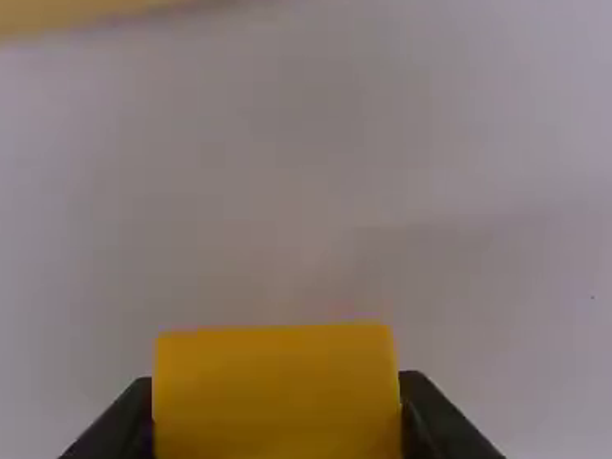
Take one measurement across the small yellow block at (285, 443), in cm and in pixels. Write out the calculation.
Real span ≈ 3.2 cm
Edges: (153, 448), (401, 440)
Span in pixels = √((401 - 153)² + (448 - 440)²) = 248 px
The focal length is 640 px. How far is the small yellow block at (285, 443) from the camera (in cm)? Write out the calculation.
Distance from the camera = focal length × real span / span in pixels = 640 × 3.2 / 248 = 8.3 cm
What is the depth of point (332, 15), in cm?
10.5
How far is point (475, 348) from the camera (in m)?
0.129
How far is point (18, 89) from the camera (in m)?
0.104
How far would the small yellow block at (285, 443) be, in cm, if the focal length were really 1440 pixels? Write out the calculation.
Distance from the camera = focal length × real span / span in pixels = 1440 × 3.2 / 248 = 18.6 cm
